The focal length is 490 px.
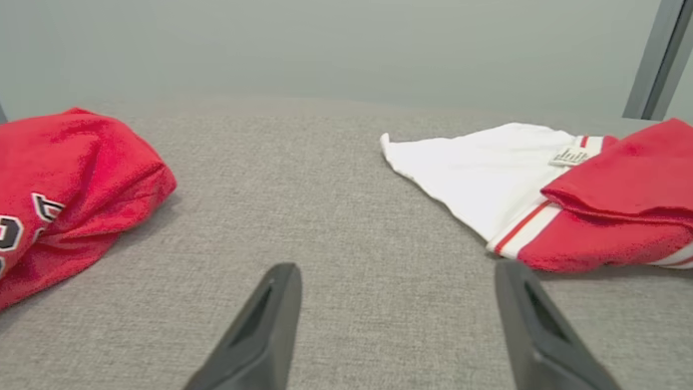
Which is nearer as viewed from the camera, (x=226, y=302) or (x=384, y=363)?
(x=384, y=363)

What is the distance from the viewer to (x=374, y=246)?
24.5 cm

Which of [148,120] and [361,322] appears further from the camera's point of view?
[148,120]

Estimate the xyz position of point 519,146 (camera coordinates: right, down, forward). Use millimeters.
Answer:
(119, -34, 330)

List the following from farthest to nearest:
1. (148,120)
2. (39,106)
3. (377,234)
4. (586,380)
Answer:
(39,106) → (148,120) → (377,234) → (586,380)

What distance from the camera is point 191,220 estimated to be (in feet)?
0.890

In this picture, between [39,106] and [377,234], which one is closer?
[377,234]

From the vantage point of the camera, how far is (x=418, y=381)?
179 mm

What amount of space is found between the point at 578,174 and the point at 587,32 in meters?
0.476

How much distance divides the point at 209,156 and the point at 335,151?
0.082 m

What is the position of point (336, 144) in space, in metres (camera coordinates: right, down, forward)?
(-0.006, -0.035, 0.349)

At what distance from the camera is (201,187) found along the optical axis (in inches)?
11.91

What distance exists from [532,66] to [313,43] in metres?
0.303

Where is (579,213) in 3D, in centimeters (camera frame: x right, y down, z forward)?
(11.7, 0.9, 23.3)

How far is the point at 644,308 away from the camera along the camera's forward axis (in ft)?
0.654

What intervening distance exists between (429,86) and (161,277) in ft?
1.790

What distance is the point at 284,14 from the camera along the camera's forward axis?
0.684m

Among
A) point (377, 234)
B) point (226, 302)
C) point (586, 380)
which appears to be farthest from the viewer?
point (377, 234)

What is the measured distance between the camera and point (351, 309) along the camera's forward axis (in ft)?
0.693

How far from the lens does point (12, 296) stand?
0.728 ft

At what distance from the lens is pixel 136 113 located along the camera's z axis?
1.379 ft

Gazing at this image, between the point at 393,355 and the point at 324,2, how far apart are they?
57.3 cm

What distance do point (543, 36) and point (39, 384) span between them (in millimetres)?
654
